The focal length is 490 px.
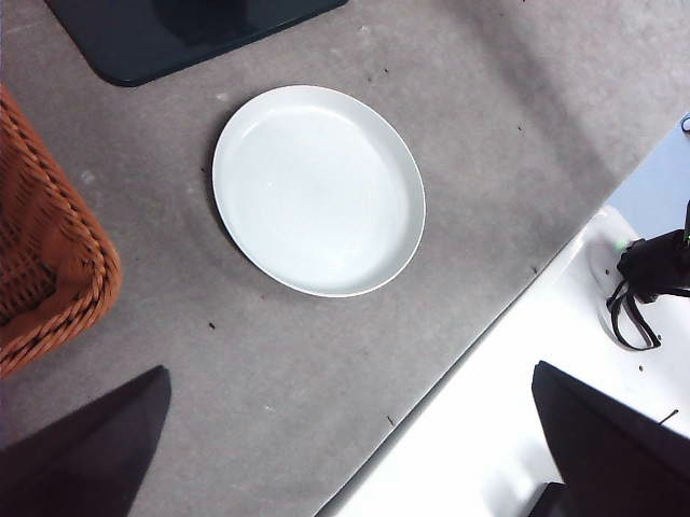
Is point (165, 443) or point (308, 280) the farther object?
point (308, 280)

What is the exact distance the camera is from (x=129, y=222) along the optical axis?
356mm

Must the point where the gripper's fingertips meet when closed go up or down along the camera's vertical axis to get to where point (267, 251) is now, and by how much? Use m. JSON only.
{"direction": "up", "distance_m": 0.036}

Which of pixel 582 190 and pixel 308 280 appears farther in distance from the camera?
pixel 582 190

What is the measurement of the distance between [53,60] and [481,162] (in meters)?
0.388

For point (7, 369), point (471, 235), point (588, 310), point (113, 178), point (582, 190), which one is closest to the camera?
point (7, 369)

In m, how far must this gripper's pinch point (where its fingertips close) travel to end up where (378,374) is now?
0.287

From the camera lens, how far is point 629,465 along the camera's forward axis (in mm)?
85

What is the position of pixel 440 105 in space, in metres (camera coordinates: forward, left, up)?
(0.510, -0.091, 0.160)

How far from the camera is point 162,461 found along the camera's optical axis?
1.064 feet

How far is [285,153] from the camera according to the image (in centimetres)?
41.7

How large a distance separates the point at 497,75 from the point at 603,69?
187 millimetres

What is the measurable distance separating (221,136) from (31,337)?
0.199m

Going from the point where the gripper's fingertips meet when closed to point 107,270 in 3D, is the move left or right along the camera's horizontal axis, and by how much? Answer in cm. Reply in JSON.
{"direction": "left", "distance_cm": 14.2}

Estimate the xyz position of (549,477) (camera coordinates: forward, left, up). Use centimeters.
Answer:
(43.9, -17.5, -19.6)

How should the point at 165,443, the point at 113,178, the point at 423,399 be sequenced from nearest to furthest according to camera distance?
the point at 165,443
the point at 113,178
the point at 423,399

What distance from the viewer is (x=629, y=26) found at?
695mm

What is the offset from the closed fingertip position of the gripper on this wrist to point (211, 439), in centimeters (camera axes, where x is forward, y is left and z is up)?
(21.6, 9.9, -9.6)

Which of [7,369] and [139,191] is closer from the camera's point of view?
[7,369]

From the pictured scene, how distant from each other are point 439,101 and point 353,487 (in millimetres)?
375

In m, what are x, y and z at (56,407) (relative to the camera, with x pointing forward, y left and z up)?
(0.309, 0.186, -0.093)

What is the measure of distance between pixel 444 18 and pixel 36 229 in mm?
458

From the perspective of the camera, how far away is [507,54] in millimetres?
574

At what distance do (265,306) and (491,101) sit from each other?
34.5cm

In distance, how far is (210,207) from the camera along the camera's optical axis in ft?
1.256

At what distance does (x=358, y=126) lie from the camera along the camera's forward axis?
45.0cm

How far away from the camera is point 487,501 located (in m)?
0.409
